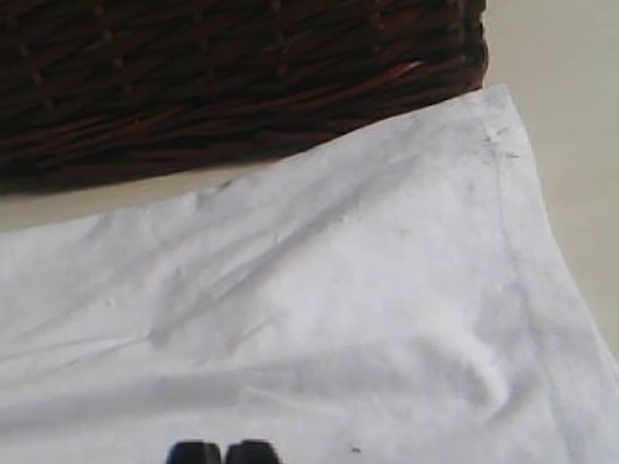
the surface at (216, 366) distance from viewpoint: 348 millimeters
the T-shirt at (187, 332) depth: 364 millimeters
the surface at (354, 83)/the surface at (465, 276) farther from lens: The surface at (354, 83)
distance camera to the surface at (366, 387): 331 millimeters
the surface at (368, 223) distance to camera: 405 millimeters
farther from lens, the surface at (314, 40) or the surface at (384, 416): The surface at (314, 40)
